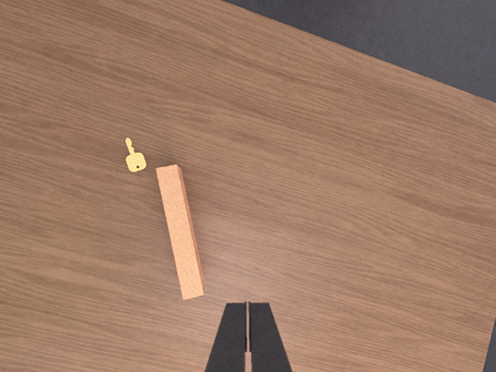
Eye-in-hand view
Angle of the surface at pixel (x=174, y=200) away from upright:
90°
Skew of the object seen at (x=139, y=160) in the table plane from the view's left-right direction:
70°
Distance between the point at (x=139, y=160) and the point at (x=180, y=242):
139 millimeters
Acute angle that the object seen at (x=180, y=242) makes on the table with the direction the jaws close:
79°
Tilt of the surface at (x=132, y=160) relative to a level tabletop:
0°
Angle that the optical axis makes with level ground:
82°
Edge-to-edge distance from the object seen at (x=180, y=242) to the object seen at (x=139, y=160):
25 millimeters
